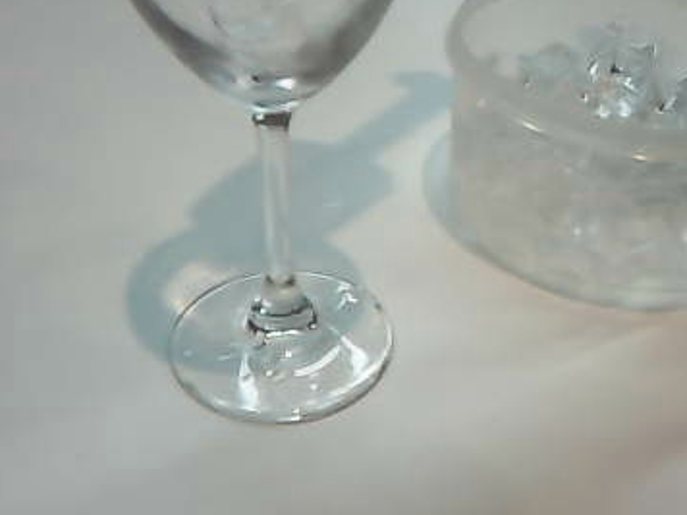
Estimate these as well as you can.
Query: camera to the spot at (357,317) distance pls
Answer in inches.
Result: 11.9 in or so.
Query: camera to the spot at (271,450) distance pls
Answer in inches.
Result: 10.3 in or so.
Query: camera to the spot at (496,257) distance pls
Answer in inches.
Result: 13.1 in or so.
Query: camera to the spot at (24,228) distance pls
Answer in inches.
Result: 13.8 in or so.
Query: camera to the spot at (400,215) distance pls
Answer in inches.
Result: 14.2 in or so.
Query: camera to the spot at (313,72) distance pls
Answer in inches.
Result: 8.8 in or so.
